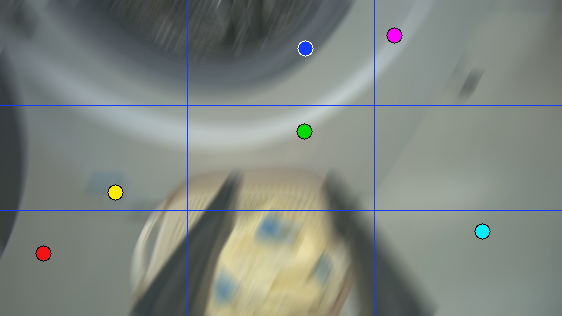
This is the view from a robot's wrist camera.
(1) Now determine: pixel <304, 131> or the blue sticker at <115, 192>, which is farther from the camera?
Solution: blue sticker at <115, 192>
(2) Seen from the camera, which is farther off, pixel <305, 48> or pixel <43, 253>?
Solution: pixel <43, 253>
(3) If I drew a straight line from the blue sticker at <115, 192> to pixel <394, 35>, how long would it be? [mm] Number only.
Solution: 521
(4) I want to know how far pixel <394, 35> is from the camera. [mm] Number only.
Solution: 228
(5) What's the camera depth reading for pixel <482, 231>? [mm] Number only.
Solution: 453
